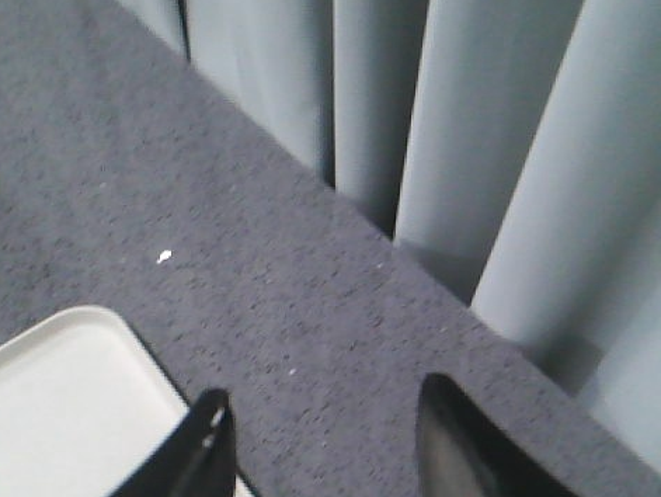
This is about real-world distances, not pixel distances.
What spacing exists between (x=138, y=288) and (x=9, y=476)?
0.142 meters

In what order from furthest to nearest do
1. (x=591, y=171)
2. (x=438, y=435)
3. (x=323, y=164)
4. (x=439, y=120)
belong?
(x=323, y=164) > (x=439, y=120) > (x=591, y=171) > (x=438, y=435)

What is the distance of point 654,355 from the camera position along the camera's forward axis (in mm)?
393

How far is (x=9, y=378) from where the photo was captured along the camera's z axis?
1.421 feet

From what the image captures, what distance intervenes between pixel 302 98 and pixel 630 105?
0.875 ft

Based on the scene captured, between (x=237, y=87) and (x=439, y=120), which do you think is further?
(x=237, y=87)

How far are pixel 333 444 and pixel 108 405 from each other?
0.139 metres

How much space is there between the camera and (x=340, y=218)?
0.526m

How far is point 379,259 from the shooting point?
19.76 inches

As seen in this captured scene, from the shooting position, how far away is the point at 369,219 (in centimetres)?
54.9

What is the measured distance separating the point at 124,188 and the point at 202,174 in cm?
6.2

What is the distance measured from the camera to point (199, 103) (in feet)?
1.994

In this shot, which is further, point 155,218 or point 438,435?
point 155,218

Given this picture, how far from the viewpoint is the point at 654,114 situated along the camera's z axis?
314 mm

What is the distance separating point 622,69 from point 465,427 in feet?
0.815

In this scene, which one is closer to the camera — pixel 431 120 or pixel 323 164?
pixel 431 120

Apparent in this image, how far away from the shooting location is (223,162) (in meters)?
0.562

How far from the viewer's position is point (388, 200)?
1.792 ft

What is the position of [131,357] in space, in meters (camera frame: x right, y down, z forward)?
(-0.127, 0.069, 0.441)

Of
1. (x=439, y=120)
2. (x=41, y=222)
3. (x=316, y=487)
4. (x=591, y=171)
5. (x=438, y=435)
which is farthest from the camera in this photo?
(x=41, y=222)

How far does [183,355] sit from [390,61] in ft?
0.767

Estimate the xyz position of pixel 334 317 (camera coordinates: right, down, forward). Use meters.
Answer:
(0.003, 0.047, 0.469)

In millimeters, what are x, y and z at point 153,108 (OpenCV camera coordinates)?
(-154, -122, 602)
